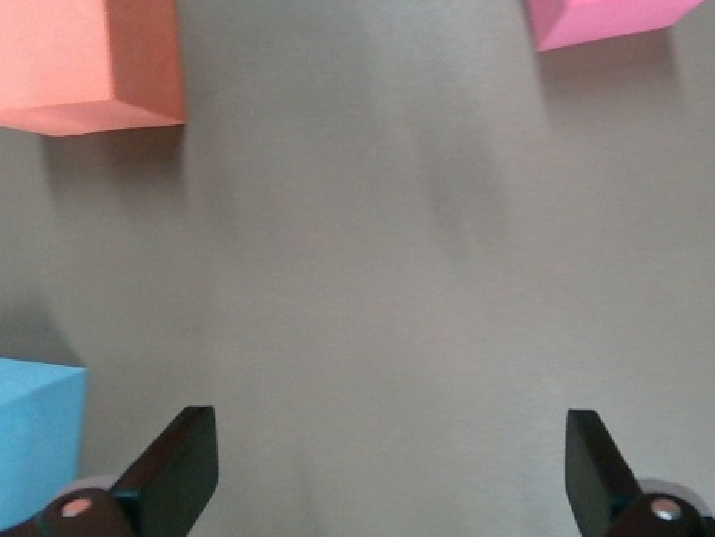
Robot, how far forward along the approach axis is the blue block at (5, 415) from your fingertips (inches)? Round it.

2 in from the fingertips.

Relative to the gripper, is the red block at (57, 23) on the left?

yes

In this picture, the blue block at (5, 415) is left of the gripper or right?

I'm going with left.

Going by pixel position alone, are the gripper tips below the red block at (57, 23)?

Yes.

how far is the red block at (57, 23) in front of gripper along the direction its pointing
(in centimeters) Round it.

About 5 cm along the axis.

